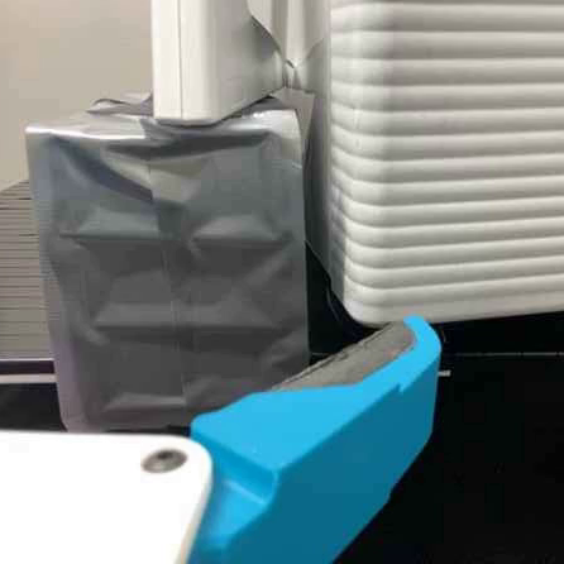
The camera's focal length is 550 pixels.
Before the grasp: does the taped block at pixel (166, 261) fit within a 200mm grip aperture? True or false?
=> true
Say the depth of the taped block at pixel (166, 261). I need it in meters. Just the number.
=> 0.200
